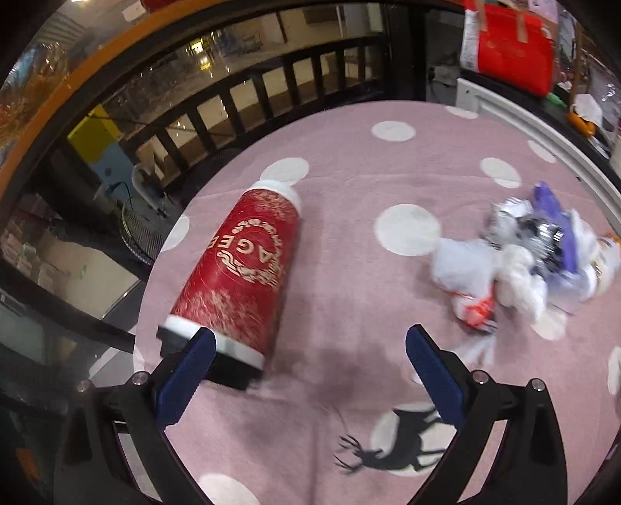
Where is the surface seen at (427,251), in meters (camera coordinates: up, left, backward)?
(0.010, -0.114, -0.216)

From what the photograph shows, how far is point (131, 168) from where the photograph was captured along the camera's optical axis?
2.094ft

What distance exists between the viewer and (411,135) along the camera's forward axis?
31.4 cm

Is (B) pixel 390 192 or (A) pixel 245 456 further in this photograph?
(B) pixel 390 192

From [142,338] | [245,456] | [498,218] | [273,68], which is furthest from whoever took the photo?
[273,68]

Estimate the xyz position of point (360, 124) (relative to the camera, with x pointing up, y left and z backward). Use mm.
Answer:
(231, -83, -351)

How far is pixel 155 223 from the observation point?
0.599 m

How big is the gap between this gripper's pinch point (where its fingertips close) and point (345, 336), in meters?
0.074

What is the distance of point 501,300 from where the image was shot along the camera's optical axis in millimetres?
167

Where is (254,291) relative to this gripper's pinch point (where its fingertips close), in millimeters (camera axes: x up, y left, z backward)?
(14, 40, -32)

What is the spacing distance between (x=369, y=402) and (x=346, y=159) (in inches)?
11.47

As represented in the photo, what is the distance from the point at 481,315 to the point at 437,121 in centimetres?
35.5

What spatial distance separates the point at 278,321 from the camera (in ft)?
0.693

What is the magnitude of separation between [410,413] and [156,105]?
1119 mm

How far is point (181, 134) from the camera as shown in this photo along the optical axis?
731 millimetres

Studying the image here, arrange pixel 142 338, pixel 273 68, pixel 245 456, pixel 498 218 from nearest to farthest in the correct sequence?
pixel 245 456
pixel 498 218
pixel 142 338
pixel 273 68

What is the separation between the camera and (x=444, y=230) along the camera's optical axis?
22.3cm

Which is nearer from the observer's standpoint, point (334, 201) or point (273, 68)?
point (334, 201)

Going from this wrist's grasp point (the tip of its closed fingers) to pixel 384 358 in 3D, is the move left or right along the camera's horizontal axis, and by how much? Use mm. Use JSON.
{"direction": "right", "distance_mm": 60}

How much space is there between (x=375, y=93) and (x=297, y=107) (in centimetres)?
47.6

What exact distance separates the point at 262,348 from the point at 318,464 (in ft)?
0.365

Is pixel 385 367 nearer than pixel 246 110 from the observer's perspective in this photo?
Yes

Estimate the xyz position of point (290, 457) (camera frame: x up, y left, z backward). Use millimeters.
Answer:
(-162, 18, -146)

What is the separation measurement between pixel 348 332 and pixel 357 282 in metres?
0.047

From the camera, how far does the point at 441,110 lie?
0.347 metres

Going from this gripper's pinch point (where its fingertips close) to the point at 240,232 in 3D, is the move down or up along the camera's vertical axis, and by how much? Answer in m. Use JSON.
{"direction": "up", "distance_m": 0.057}

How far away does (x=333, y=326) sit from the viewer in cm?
20.0
